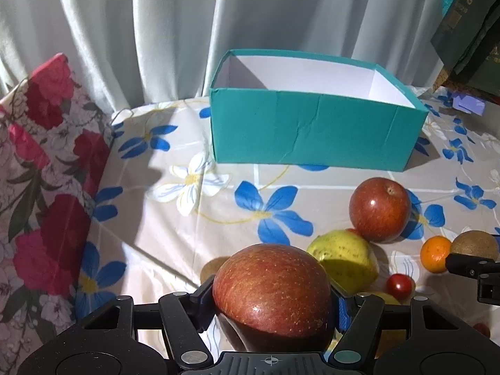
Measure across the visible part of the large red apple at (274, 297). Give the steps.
Actual span ≈ 5.2 cm
Opposite edges: (214, 299), (332, 296)
Span in pixels = sqrt((332 - 214)^2 + (299 - 296)^2) = 118 px
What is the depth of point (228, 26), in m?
0.377
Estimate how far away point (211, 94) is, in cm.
26.5
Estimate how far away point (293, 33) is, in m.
0.446
